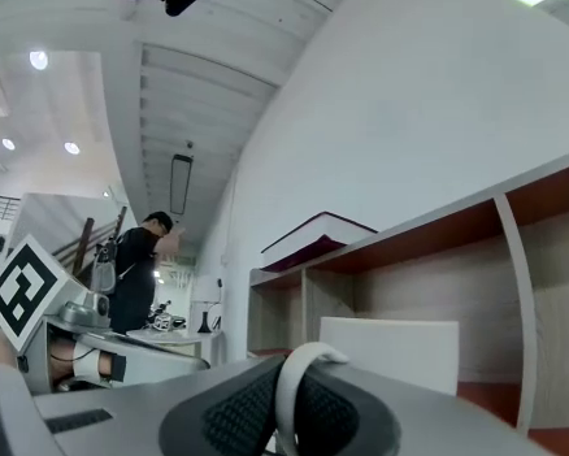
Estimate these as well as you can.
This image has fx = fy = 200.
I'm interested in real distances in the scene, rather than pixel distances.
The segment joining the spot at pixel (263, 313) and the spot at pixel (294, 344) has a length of 5.5 inches.
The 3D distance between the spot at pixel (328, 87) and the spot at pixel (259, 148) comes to 32.3 inches.
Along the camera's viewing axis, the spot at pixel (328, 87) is 29.0 inches out.
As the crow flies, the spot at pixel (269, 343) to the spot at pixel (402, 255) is 18.9 inches.
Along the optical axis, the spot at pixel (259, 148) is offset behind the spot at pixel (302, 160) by 27.5 inches.
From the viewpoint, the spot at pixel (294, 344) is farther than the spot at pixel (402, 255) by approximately 9.2 inches.
